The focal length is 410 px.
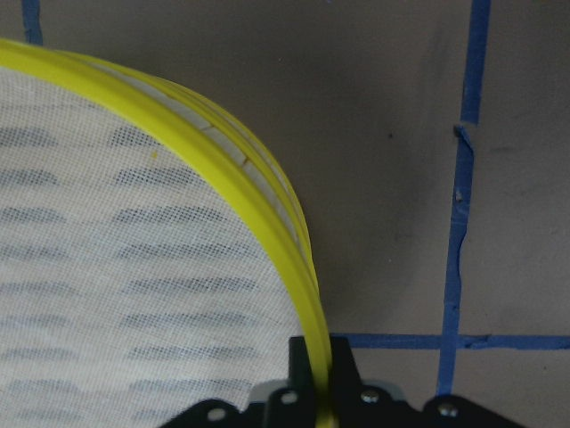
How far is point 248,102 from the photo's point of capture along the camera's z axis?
0.754ft

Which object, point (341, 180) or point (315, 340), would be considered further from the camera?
point (341, 180)

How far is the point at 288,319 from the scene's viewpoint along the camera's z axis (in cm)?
17.1

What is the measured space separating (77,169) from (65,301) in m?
0.065

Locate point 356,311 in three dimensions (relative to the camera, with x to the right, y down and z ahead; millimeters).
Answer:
(43, 59, 254)

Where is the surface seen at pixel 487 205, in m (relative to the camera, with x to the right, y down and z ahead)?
(0.116, -0.006, 0.239)

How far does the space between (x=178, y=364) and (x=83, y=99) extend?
0.120 metres

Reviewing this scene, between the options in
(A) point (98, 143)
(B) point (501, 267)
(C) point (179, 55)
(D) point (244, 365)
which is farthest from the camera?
(B) point (501, 267)

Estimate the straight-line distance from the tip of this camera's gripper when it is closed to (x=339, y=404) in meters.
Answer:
0.046

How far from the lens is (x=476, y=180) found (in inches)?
9.29

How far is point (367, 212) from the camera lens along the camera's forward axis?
0.241 m

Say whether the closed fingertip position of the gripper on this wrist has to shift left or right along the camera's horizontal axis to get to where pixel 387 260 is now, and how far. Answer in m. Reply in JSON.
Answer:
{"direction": "right", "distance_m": 0.049}

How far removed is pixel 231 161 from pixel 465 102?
16.3 cm

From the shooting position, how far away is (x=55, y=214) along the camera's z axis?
6.83 inches

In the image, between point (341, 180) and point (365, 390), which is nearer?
point (365, 390)

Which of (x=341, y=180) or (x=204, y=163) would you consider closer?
(x=204, y=163)

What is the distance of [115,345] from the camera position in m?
0.193

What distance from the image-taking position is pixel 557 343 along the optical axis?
0.256 meters

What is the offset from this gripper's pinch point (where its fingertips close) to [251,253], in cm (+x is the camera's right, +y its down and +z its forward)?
(-2.6, -4.2, 0.7)

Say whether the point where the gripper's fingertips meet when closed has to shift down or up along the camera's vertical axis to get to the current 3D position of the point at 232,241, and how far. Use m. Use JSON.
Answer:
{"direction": "up", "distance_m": 0.047}

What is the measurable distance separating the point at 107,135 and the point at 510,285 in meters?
0.235

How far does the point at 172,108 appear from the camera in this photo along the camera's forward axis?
0.119 m

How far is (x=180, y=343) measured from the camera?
18.8 cm

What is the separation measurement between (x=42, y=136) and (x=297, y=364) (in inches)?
5.05

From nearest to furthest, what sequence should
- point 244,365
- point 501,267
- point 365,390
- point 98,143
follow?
point 365,390
point 98,143
point 244,365
point 501,267

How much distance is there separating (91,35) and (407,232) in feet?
0.684

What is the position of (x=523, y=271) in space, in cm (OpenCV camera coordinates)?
(14.2, 3.3, 24.7)
